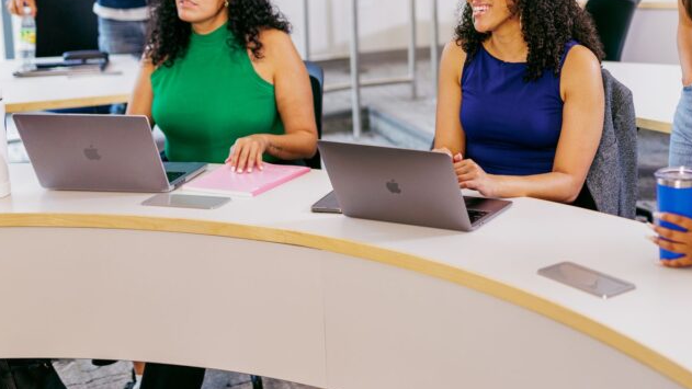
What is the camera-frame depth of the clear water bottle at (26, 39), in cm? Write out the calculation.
Opposite edges: (25, 13), (25, 70)
True size across the line of sight ≈ 20.1 cm
Size in the image = 70 − 13 = 57 px
Focal length ≈ 1120 px
Depth = focal length × true size / size in the image = 1120 × 20.1 / 57 = 394.9 cm
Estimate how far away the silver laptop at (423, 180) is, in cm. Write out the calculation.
Opposite edges: (327, 177), (509, 201)
True size across the line of sight ≈ 33.2 cm
Size in the image = √((509 − 327)² + (201 − 177)²) = 184 px
Depth = focal length × true size / size in the image = 1120 × 33.2 / 184 = 202.1 cm
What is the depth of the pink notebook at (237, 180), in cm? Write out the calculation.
Opposite edges: (180, 187), (310, 169)
True size across the line of sight ≈ 28.2 cm
Size in the image = √((310 − 180)² + (187 − 169)²) = 131 px
Depth = focal length × true size / size in the image = 1120 × 28.2 / 131 = 241.1 cm
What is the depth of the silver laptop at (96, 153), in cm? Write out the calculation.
Opposite edges: (29, 159), (204, 164)
True size across the line of sight ≈ 35.7 cm
Size in the image = √((204 − 29)² + (164 − 159)²) = 175 px
Depth = focal length × true size / size in the image = 1120 × 35.7 / 175 = 228.5 cm
